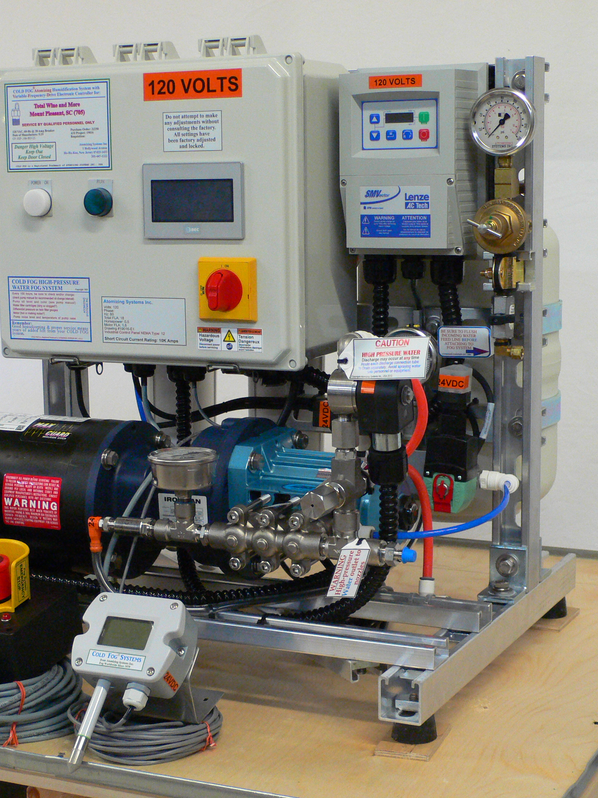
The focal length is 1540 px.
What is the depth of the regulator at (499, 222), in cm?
157.0
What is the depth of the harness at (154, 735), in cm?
143.7
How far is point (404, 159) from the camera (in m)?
1.56
